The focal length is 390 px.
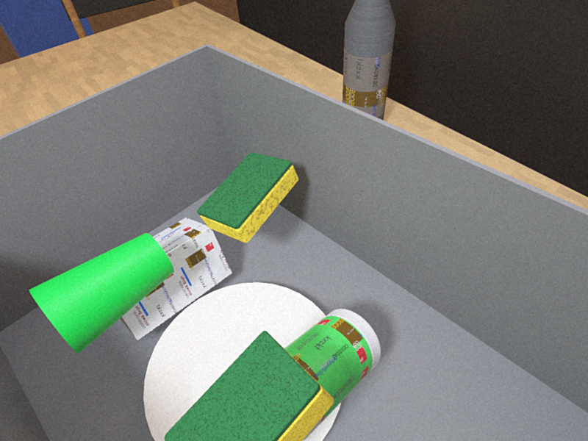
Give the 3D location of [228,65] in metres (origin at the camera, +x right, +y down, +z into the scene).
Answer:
(-0.082, -0.192, 0.487)

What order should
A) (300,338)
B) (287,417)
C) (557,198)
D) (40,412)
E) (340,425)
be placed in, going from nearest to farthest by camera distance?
1. (287,417)
2. (557,198)
3. (300,338)
4. (340,425)
5. (40,412)

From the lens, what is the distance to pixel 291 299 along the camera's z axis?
0.47 m

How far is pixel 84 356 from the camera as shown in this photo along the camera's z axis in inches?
18.02

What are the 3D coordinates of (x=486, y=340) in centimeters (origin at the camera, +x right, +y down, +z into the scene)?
(21.4, 13.3, 43.4)

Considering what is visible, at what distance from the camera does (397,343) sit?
445 mm

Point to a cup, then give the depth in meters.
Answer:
(102, 289), 0.341 meters

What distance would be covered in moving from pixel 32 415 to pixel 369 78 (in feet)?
2.03

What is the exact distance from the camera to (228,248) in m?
0.55

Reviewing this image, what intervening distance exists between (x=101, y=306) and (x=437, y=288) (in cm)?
34.6

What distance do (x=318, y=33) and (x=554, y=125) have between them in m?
0.67

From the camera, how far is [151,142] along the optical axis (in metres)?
0.51

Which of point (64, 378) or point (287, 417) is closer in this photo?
point (287, 417)

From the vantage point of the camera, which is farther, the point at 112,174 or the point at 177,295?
the point at 112,174

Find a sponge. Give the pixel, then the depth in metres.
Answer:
(248, 195), 0.426 metres

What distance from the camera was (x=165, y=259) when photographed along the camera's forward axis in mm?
378

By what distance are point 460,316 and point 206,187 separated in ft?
1.33

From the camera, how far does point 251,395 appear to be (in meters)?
0.26

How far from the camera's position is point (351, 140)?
0.40 meters
